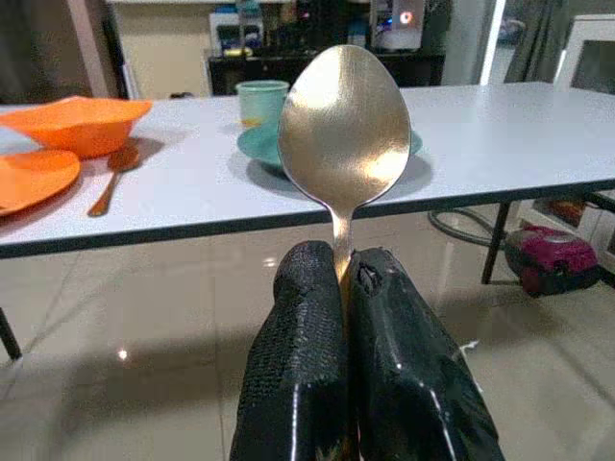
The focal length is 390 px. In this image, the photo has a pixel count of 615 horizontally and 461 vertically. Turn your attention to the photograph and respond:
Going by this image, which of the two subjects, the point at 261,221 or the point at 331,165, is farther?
the point at 261,221

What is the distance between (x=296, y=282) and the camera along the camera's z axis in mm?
75

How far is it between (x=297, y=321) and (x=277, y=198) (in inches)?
13.70

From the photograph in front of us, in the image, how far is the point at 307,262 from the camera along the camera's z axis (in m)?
0.083

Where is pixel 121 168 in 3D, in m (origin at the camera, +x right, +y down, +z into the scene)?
(-0.227, -0.075, 0.473)

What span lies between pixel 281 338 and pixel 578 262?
4.795 ft

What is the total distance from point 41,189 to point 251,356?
0.444m

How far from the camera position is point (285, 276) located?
0.264 feet

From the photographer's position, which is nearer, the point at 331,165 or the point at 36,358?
the point at 331,165

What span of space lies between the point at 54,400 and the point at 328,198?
1134mm

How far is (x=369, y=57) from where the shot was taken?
5.45 inches

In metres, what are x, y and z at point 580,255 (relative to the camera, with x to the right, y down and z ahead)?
(0.863, 0.082, 1.247)

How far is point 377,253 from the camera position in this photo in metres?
0.091

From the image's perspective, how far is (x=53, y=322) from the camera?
1.198 meters

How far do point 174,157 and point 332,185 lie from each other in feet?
1.490

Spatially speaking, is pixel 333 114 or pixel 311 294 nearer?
pixel 311 294

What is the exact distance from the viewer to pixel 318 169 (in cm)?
12.1

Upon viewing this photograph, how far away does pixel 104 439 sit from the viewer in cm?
87.3

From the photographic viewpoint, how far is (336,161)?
4.69 inches

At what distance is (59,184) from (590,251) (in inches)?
57.09

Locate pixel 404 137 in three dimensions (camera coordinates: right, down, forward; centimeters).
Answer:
(2.9, -2.9, 12.3)

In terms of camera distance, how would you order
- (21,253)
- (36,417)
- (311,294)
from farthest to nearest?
1. (36,417)
2. (21,253)
3. (311,294)

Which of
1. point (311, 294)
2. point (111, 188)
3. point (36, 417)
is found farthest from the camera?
point (36, 417)
